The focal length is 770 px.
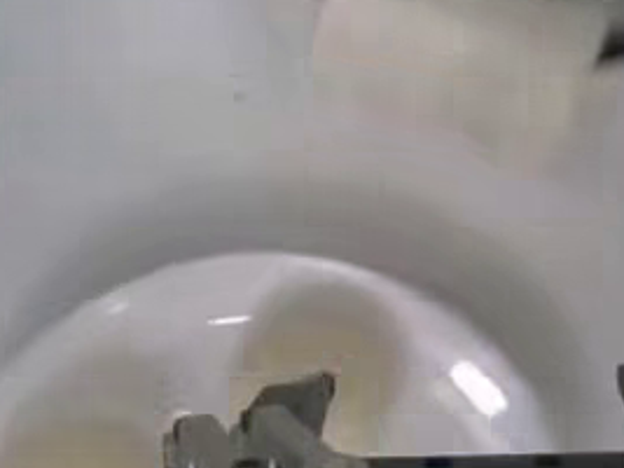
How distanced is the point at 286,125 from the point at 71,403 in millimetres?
173

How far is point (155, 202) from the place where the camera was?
1.380ft

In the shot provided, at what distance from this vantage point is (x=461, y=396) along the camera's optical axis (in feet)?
1.27

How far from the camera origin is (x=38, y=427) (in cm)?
39.5

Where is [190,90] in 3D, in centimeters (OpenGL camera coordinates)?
(-6.2, 7.6, -42.5)

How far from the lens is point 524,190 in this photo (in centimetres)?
41.0

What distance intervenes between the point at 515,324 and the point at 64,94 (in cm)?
26.5

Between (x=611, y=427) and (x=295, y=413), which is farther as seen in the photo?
(x=611, y=427)

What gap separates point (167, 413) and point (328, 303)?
96 mm

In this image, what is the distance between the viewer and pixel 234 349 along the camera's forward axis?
0.40 m

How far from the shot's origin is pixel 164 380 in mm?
400

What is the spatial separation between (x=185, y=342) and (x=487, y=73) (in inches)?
9.12

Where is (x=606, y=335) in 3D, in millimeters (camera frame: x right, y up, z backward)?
(160, -56, -400)

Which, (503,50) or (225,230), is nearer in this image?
(503,50)

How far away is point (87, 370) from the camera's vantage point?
39.5 cm

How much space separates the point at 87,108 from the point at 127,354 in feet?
0.43

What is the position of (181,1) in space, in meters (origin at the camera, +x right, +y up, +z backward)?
(-0.068, 0.125, -0.430)

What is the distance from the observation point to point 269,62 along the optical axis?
1.392 feet

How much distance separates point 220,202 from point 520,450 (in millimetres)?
201

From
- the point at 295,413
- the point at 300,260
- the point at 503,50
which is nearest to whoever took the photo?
the point at 295,413

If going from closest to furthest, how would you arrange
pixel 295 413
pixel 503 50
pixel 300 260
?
pixel 295 413
pixel 503 50
pixel 300 260

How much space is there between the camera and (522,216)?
1.342ft

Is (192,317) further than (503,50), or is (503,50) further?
(192,317)
